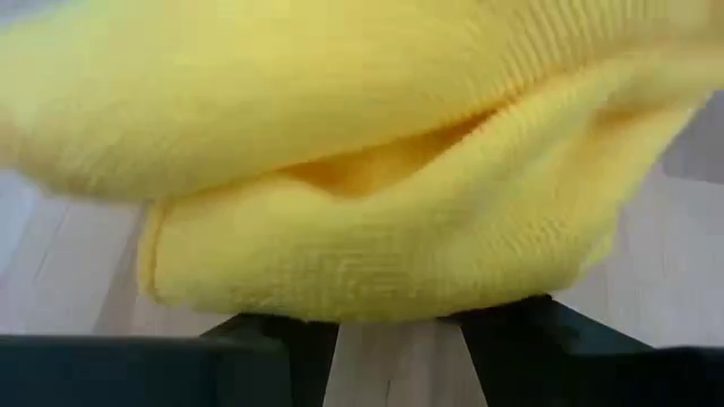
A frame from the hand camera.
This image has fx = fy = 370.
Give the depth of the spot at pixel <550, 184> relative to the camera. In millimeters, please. 75 millimeters
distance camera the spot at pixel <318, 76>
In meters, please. 0.064 meters
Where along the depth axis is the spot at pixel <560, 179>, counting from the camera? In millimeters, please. 76 millimeters
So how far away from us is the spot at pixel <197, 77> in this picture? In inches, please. 2.5 inches
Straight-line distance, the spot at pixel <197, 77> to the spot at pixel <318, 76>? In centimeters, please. 2.1 centimeters
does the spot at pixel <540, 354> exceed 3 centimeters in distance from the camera yes
